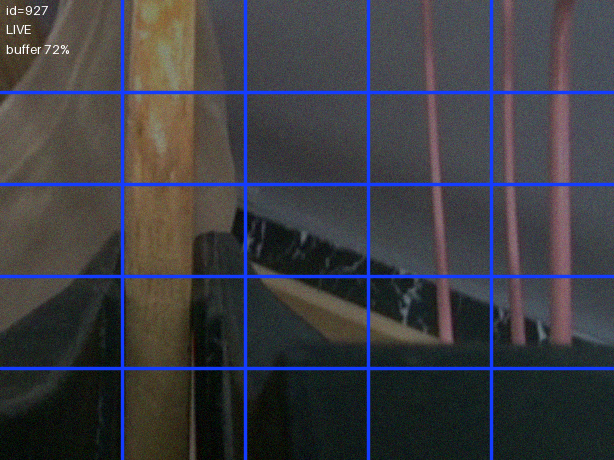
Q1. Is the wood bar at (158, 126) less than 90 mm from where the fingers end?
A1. yes

